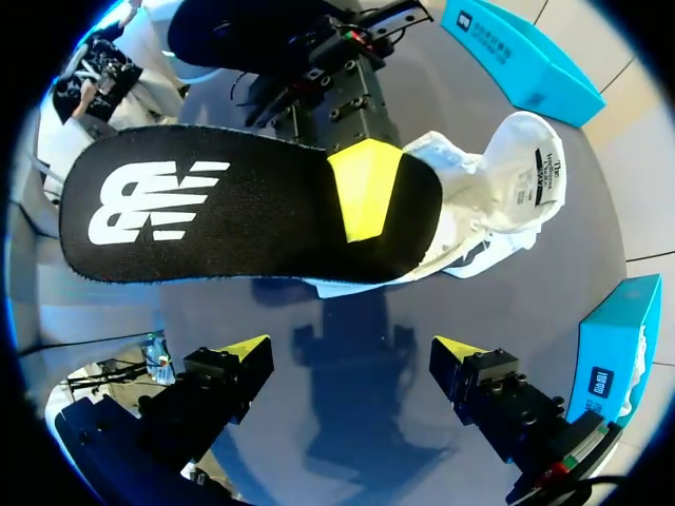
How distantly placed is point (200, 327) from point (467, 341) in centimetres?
32.6

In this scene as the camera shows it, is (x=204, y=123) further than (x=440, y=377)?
Yes

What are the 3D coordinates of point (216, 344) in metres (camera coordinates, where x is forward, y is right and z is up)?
(0.223, -0.168, -0.105)

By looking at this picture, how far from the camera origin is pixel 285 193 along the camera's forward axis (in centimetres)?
7.5

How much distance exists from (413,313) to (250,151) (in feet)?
0.693

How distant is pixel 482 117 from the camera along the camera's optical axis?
0.833 ft

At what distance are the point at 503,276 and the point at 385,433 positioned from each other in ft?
0.789

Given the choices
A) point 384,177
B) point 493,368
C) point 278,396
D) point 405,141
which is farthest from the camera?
point 405,141

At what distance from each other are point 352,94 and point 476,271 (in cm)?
20.7

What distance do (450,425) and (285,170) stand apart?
31.7 cm

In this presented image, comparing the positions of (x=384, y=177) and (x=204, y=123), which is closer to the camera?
(x=384, y=177)

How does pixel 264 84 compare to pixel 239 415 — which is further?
pixel 264 84

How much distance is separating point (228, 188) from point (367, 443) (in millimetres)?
296

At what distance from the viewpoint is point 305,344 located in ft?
0.731

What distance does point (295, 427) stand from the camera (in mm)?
210

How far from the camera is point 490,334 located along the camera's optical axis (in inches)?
8.60

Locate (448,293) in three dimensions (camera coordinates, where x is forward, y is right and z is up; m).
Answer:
(0.226, 0.106, -0.038)

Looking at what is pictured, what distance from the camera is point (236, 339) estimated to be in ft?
0.735

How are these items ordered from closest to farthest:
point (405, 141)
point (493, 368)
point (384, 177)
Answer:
1. point (493, 368)
2. point (384, 177)
3. point (405, 141)

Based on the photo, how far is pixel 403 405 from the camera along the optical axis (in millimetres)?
212

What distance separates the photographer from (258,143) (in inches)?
2.64

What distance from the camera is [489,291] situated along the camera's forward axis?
225 millimetres

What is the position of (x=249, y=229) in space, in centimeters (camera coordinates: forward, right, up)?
(6.7, -3.4, 1.0)
